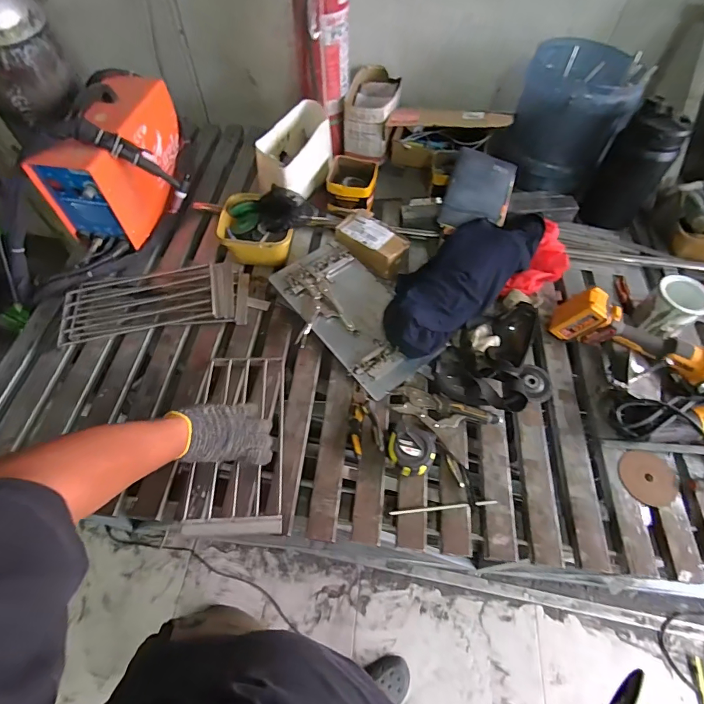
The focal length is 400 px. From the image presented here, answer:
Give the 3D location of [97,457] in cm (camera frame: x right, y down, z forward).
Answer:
(-26.5, 11.0, 42.2)

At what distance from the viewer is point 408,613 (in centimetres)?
132.5

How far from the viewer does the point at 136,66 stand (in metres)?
1.212

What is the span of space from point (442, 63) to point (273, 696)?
1.414 meters

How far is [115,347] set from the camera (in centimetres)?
87.5

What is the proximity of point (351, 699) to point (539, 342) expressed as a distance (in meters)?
0.758

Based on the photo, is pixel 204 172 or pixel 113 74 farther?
pixel 204 172

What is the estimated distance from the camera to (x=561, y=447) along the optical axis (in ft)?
2.544

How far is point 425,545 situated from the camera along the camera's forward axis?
67.6 centimetres

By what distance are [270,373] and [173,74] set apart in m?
1.038

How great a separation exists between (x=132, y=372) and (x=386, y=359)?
532 mm

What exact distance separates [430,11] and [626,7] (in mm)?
489

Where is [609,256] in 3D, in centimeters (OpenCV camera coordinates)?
(65.3, -24.3, 102.7)

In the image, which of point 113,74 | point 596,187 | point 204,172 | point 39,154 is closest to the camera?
point 39,154

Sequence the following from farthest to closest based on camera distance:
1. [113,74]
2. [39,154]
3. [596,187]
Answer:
[596,187], [113,74], [39,154]

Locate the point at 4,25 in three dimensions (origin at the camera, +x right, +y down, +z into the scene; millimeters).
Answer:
(-747, -703, 870)

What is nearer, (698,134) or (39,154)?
(39,154)

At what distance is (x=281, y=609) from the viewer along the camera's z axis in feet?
4.428

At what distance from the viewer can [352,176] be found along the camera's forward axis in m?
1.053

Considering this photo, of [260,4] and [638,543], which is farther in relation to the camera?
[260,4]

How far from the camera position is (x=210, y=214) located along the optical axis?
3.524 ft

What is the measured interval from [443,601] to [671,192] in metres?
1.366

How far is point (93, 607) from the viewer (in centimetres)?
138.7
